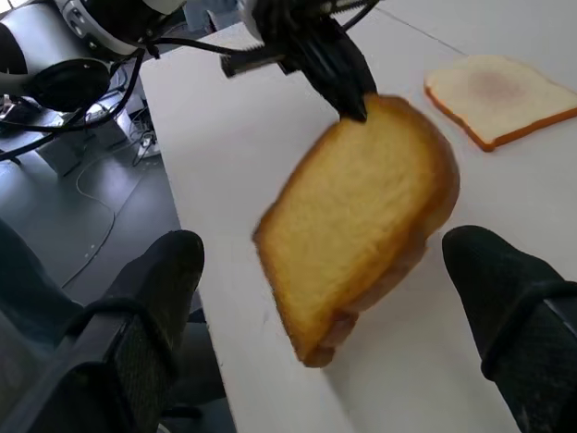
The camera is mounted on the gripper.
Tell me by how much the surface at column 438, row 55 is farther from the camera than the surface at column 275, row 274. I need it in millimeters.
About 221 mm
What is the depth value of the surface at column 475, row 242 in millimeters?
About 89 mm
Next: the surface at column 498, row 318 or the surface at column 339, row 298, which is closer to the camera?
The surface at column 498, row 318
